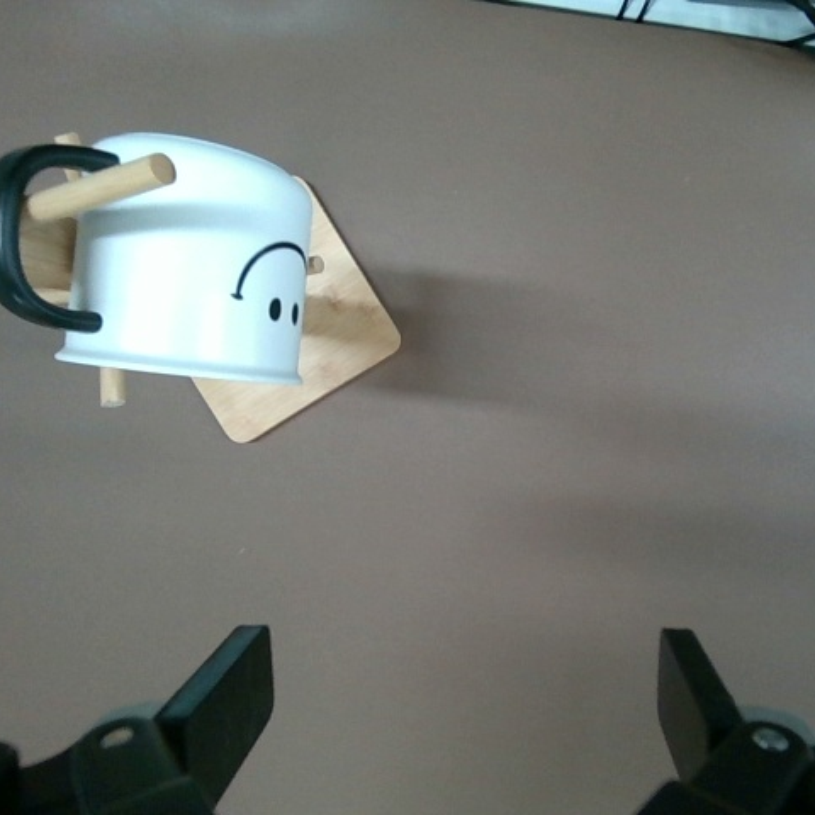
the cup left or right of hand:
Left.
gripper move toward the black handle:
Left 148 millimeters, up 135 millimeters, forward 57 millimeters.
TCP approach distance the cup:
87 millimeters.
